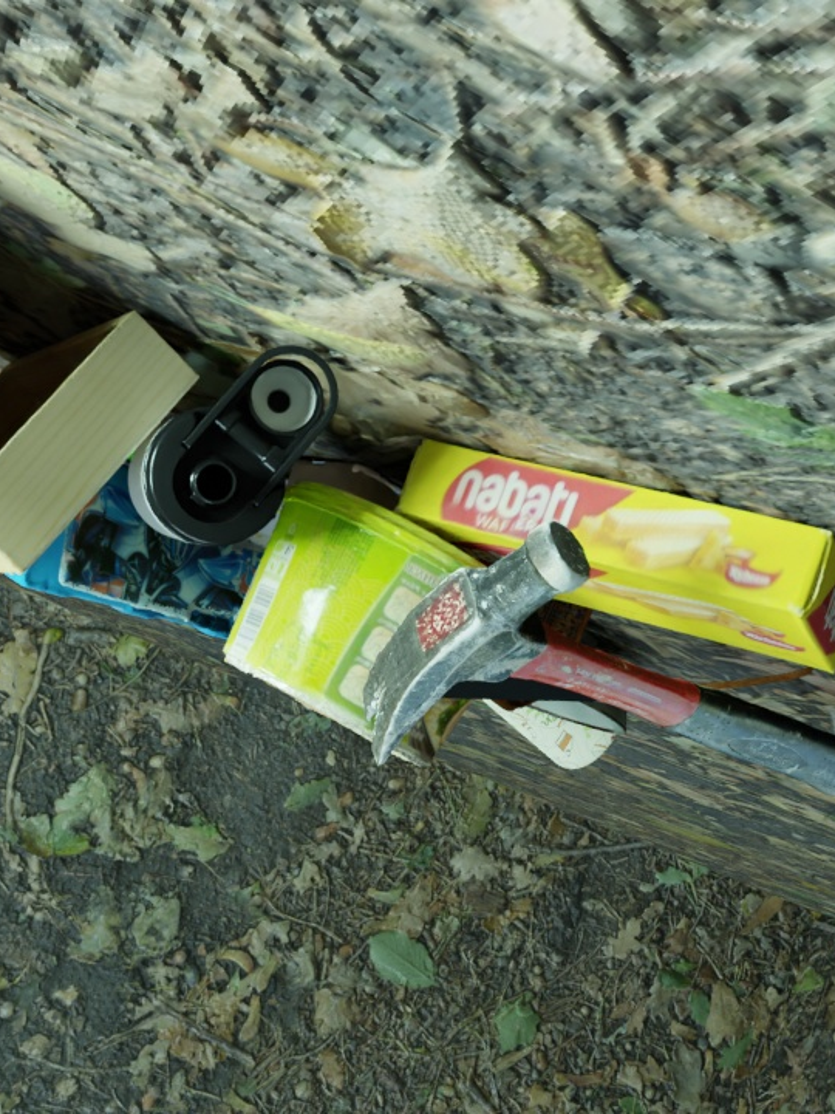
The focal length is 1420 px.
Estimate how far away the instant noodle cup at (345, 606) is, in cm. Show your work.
Edge pixels: (241, 604), (464, 708)
True size across the line of sight ~ 12.3 cm
Size in pixels = sqrt((464 - 241)**2 + (708 - 604)**2) = 246 px
Distance = focal length * true size / size in pixels = 1420 * 12.3 / 246 = 71.0 cm
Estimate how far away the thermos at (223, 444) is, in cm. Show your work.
Edge pixels: (137, 511), (335, 379)
True size across the line of sight ~ 12.0 cm
Size in pixels = sqrt((335 - 137)**2 + (511 - 379)**2) = 238 px
Distance = focal length * true size / size in pixels = 1420 * 12.0 / 238 = 71.6 cm
